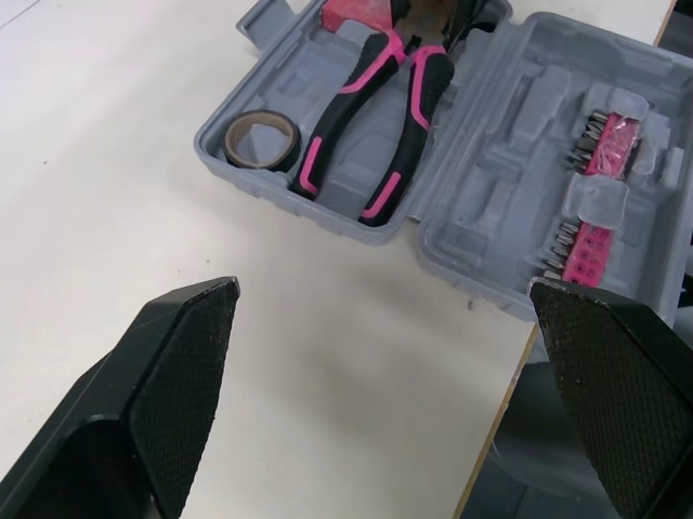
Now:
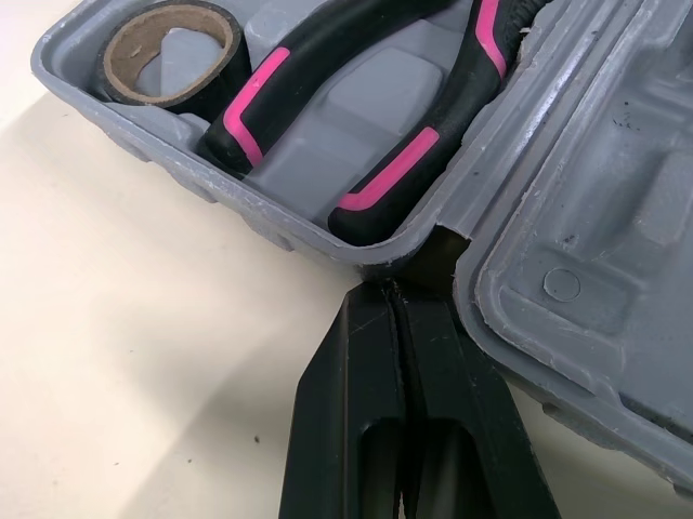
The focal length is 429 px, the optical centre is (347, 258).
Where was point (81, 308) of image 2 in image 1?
[148, 199]
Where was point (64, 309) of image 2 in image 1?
[139, 200]
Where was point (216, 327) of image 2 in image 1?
[213, 202]
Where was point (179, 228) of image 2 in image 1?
[192, 163]
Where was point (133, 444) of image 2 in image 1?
[181, 248]
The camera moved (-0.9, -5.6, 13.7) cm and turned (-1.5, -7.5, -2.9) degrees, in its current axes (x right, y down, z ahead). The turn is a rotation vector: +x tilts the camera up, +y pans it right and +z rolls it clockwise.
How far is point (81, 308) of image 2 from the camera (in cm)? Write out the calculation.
Match in image 1: (148, 199)
Lens distortion: small
Without the rotation = (148, 199) rotated by (1.5, 7.5, 2.9) degrees = (215, 183)
Shift in x = 215 - 81 = 134 px
Pixels from centre = 215 - 347 = -132 px
Depth = (focal length · move right - pixels from centre · move ahead) / shift = (429 · (-0.9) - (-132) · 13.7) / 134 = (-386.1 - (-1808.4)) / 134 = 1422.3 / 134 = 10.6 cm
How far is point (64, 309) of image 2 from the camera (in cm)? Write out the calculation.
Match in image 1: (139, 200)
Lens distortion: small
Without the rotation = (139, 200) rotated by (1.5, 7.5, 2.9) degrees = (207, 183)
Shift in x = 207 - 64 = 143 px
Pixels from centre = 207 - 347 = -140 px
Depth = (focal length · move right - pixels from centre · move ahead) / shift = (429 · (-0.9) - (-140) · 13.7) / 143 = (-386.1 - (-1918)) / 143 = 1531.9 / 143 = 10.7 cm
